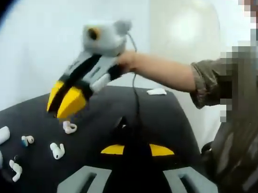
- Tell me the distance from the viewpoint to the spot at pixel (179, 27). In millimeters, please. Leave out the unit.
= 505
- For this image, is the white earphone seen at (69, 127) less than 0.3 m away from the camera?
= yes
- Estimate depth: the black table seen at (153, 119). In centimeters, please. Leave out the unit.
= 22.4
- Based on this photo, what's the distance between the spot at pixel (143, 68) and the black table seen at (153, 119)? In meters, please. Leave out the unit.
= 0.121
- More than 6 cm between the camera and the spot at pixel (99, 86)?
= yes
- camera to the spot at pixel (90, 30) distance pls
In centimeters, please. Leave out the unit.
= 12.6
